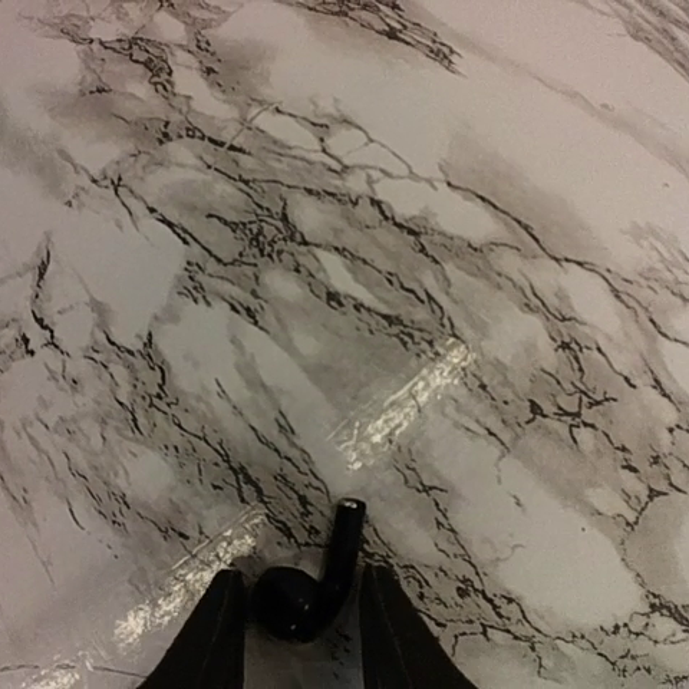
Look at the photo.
lateral and vertical end effector move to the earbud located at <293, 606>:
Left 2 mm / down 3 mm
camera depth of the earbud located at <293, 606>:
94 mm
